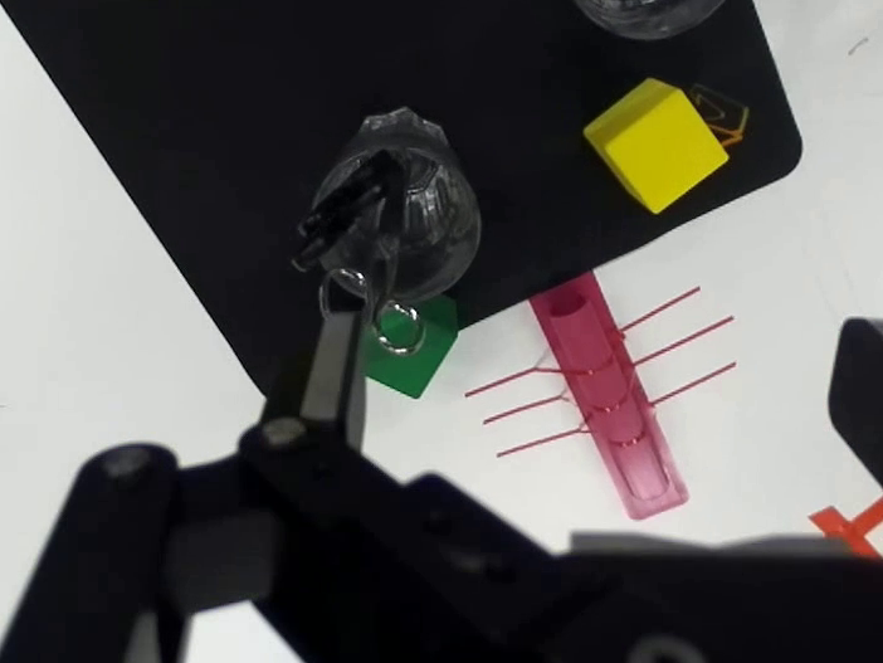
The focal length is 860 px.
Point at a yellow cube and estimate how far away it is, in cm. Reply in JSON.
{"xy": [662, 152], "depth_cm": 45.8}
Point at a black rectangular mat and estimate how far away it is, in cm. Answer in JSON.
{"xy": [289, 25], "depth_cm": 48.0}
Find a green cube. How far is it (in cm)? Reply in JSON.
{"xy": [422, 367], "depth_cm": 49.7}
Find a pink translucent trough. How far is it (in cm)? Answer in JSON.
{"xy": [609, 417], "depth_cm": 54.9}
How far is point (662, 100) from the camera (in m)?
0.451
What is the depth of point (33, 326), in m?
0.544
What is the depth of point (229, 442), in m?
0.578
